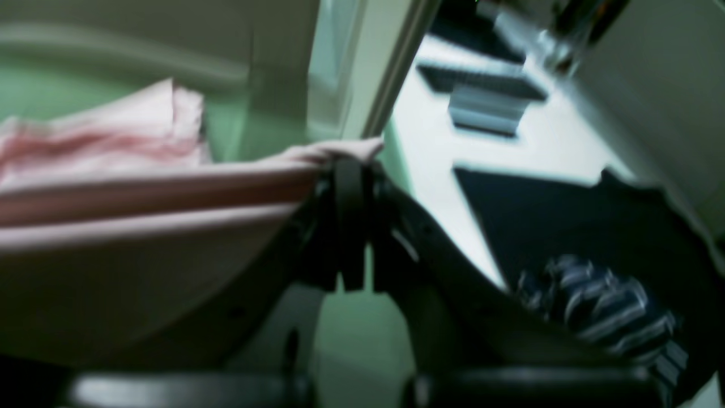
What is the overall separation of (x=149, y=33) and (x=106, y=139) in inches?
11.40

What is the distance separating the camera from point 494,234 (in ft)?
1.724

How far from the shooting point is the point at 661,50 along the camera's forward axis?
101.6cm

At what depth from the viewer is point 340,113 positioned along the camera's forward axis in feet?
1.821

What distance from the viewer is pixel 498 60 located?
3.602 ft

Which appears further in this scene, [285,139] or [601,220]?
[601,220]

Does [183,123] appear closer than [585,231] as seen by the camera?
Yes

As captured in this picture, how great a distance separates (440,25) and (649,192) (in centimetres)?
85.1

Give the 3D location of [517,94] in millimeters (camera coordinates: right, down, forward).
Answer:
(469, -336, 946)

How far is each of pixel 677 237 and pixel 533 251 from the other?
0.525 m

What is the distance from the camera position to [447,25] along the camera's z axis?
1.148 metres

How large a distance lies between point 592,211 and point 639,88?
724mm

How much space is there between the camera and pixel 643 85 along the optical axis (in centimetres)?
105.2

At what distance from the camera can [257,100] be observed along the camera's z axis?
527 mm

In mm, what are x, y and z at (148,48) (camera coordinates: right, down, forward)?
(-377, -273, 539)

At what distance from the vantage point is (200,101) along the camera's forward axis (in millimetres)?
444

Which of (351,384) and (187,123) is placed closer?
(351,384)

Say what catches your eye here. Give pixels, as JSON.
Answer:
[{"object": "t-shirt", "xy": [141, 187]}]
